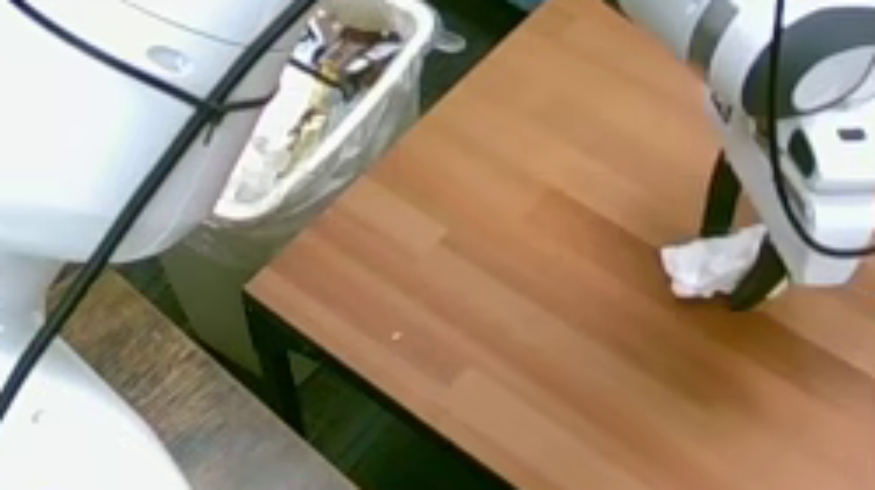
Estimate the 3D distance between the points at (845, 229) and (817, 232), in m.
0.02
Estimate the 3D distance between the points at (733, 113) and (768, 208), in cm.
8.5
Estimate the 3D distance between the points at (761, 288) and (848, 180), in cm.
15.5
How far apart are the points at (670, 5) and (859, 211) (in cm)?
19.6
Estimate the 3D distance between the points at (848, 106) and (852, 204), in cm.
6.4
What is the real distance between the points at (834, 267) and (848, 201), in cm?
5.0
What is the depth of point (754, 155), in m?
0.98
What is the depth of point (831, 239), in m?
0.89
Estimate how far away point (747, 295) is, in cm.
100.1
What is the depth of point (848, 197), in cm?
88.8
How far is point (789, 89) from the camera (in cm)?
79.8
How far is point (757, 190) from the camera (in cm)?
97.2
